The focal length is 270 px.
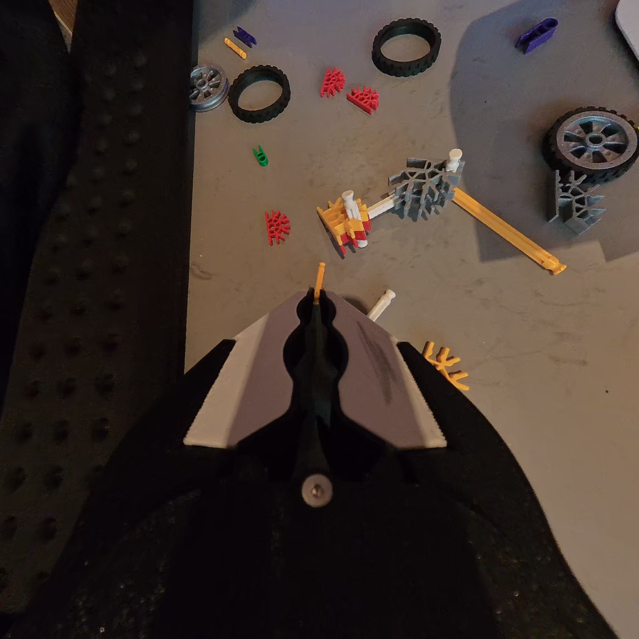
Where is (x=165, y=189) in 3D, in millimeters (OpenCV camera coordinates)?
(-97, -82, 168)

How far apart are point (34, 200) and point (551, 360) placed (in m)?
0.306

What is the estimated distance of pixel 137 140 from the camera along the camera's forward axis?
173mm

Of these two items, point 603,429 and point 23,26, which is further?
point 23,26

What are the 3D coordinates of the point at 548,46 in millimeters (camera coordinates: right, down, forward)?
(148, -176, 173)

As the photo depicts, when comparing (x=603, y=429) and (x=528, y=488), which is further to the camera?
(x=603, y=429)

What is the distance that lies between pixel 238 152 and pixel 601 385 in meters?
0.250

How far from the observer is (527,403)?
129 mm

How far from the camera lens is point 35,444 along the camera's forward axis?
0.137m

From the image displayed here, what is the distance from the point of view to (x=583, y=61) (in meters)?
0.167

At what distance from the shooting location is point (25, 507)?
130 mm

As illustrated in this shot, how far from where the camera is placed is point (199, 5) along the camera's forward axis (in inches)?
9.06

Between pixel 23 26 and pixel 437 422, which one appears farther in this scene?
pixel 23 26

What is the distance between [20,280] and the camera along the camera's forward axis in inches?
6.49

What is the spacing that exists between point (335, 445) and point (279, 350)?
0.241 feet

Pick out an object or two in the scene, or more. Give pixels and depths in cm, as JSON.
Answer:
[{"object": "short orange rod", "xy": [318, 281], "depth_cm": 15.4}]

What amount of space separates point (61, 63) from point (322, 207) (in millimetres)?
196

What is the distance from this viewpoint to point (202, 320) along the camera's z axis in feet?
0.537
